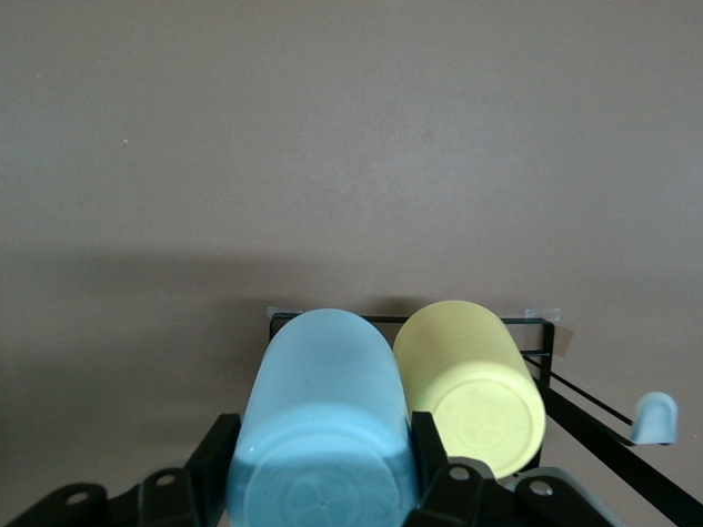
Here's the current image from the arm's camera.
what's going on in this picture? a light blue cup and a pale yellow cup sit upside down on a black wire rack against a plain greyish wall, with black gripper parts along the bottom edge.
Depth reading at the light blue cup @ 321,436 in cm? Tell me briefly. Maybe 11.9 cm.
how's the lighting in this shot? it's fairly dim, with soft shadows on the wall at the left.
Say the depth of point 284,463. Answer in cm. Tell me briefly. Close to 11.8 cm.
Distance from point 117,302 to the light blue cup @ 321,436 in cm? Tell me briefly. Roughly 25.8 cm in a straight line.
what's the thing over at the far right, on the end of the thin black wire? a light blue rounded tip
What depth does the camera see point 563,441 at in cm? Tell me briefly. Roughly 37.3 cm from the viewpoint.
